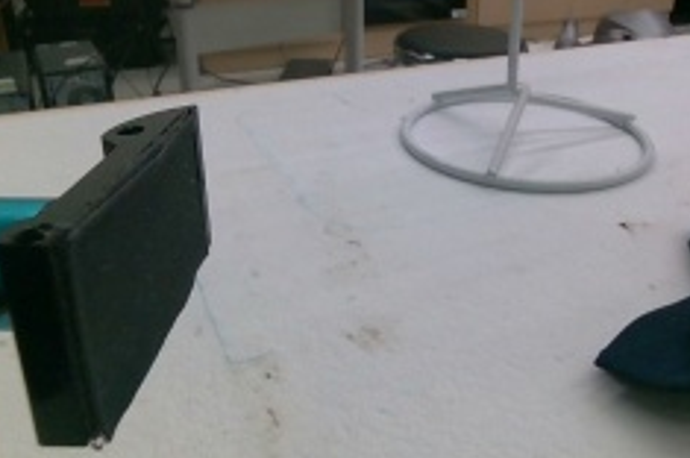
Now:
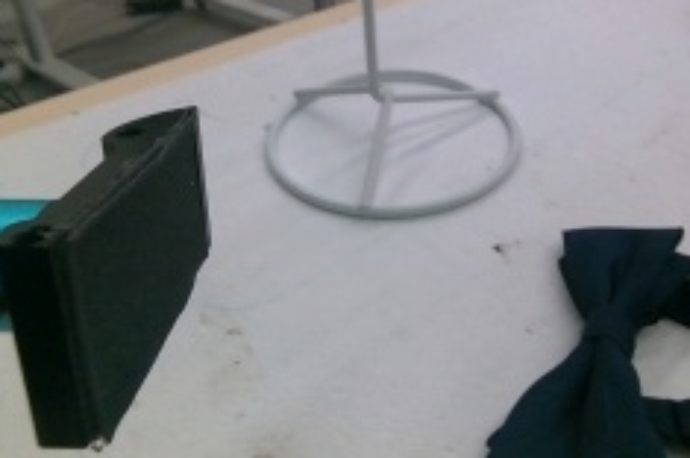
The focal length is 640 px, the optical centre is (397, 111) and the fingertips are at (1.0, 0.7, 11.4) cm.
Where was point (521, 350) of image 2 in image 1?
[642, 300]
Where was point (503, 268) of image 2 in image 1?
[628, 239]
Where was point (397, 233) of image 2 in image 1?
[522, 201]
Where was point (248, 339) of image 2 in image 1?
[366, 249]
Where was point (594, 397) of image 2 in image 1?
out of view
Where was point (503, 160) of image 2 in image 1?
[634, 165]
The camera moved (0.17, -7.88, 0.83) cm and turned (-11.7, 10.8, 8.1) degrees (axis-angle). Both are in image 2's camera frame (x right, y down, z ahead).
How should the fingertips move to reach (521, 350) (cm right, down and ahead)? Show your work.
Same point in image 1: (642, 300)
Lens distortion: small
With the camera's turn undone = (642, 300) rotated by (11.7, -10.8, -8.1) degrees = (519, 133)
Parallax in y = 133 - 350 = -217 px
Pixels from centre = 133 - 111 = 22 px
Depth = (focal length * move down - pixels from centre * move ahead) / parallax = (640 * (-7.88) - 22 * 0.83) / (-217) = (-5043.2 - 18.26) / (-217) = -5061.46 / (-217) = 23.3 cm
Right of the camera = (x - centre x) * depth / focal length = (521 - 397) * 23.3 / 640 = 4.5 cm
Down from the camera = (y - centre y) * depth / focal length = (350 - 111) * 23.3 / 640 = 8.7 cm
Offset = (right, down, depth) - fingertips = (4.5, 8.7, 23.3) - (1.0, 0.7, 11.4) = (3.5, 8.0, 11.9) cm
Is that point where the fingertips would close? no
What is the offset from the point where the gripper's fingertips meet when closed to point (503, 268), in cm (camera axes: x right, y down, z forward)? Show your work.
Same point in image 1: (628, 239)
Lens distortion: small
With the camera's turn undone = (628, 239) rotated by (11.7, -10.8, -8.1) degrees = (502, 80)
Parallax in y = 80 - 268 = -188 px
Pixels from centre = 80 - 111 = -31 px
Depth = (focal length * move down - pixels from centre * move ahead) / parallax = (640 * (-7.88) - (-31) * 0.83) / (-188) = (-5043.2 - (-25.73)) / (-188) = -5017.47 / (-188) = 26.7 cm
Right of the camera = (x - centre x) * depth / focal length = (503 - 397) * 26.7 / 640 = 4.4 cm
Down from the camera = (y - centre y) * depth / focal length = (268 - 111) * 26.7 / 640 = 6.5 cm
Offset = (right, down, depth) - fingertips = (4.4, 6.5, 26.7) - (1.0, 0.7, 11.4) = (3.4, 5.8, 15.3) cm
Is that point where the fingertips would close? no
